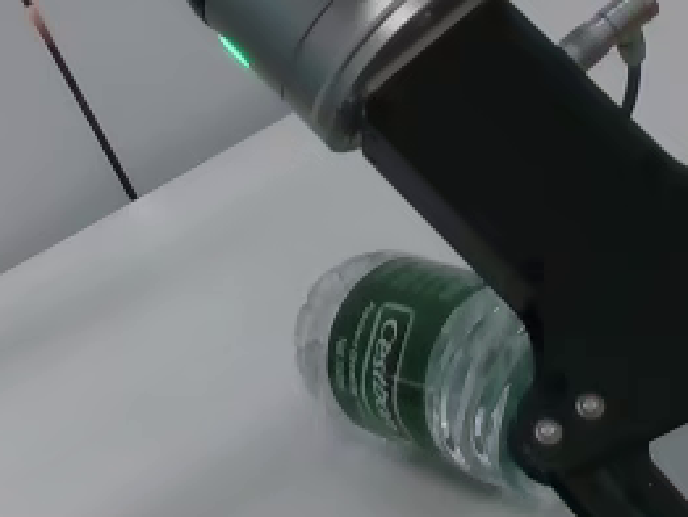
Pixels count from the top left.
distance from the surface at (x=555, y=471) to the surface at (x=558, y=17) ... 57.7 cm.
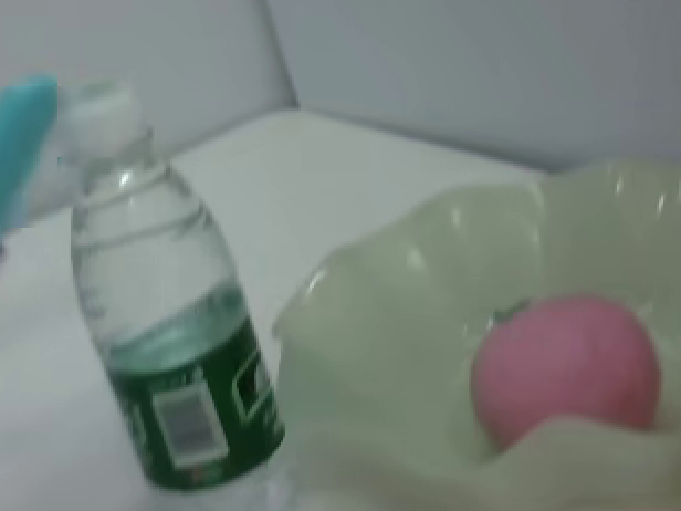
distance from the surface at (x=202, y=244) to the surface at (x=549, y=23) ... 30.0 cm.
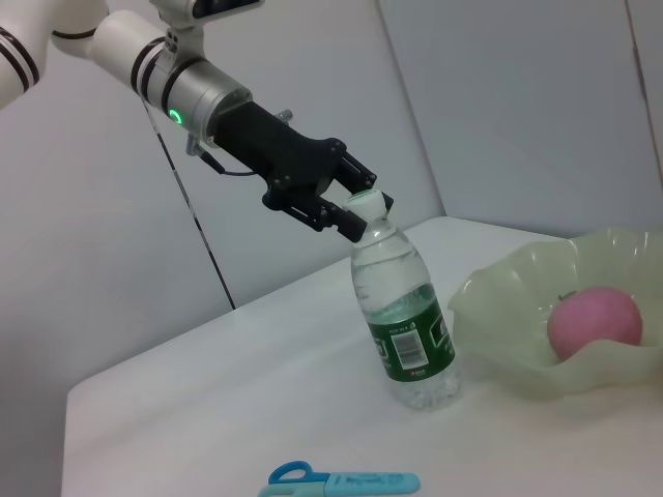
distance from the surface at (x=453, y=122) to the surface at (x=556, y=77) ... 21.4 cm.
